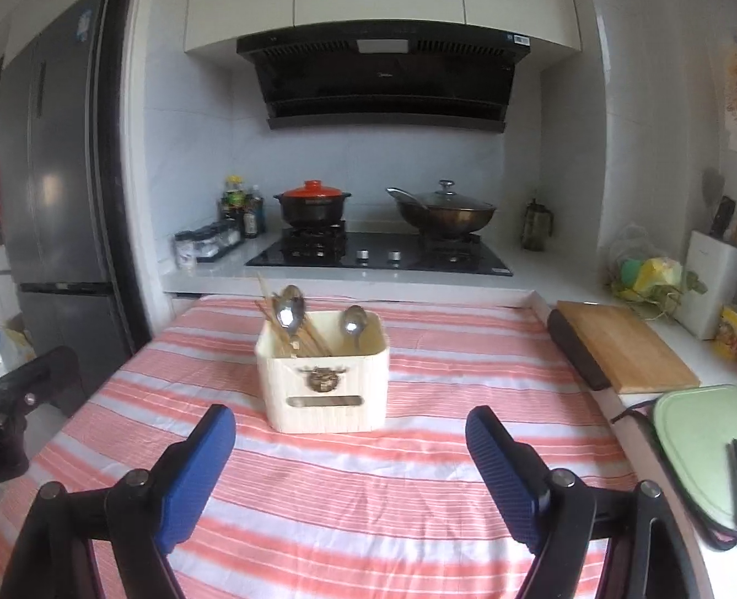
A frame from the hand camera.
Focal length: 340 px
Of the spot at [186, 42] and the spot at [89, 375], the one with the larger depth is the spot at [89, 375].
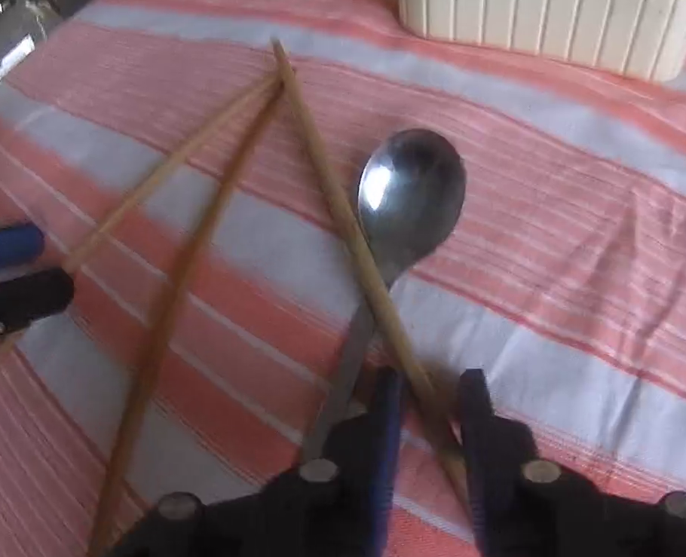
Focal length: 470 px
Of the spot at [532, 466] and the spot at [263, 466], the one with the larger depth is the spot at [263, 466].
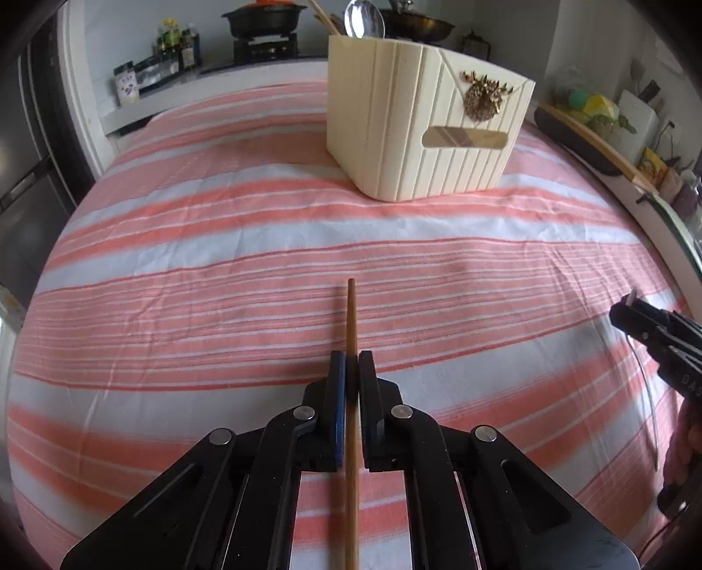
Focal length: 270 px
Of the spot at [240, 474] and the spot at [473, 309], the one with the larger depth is the spot at [473, 309].
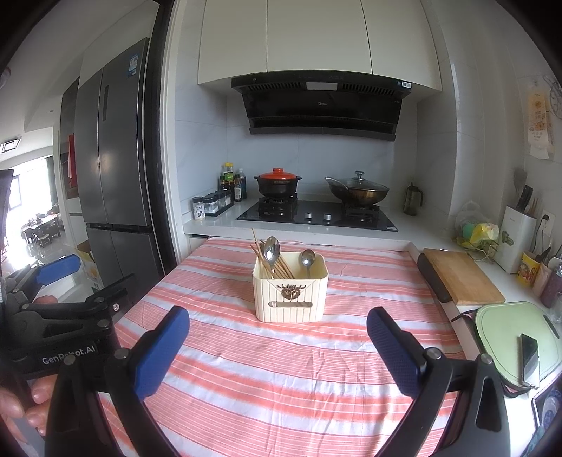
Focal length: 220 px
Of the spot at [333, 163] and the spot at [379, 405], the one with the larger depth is the spot at [333, 163].
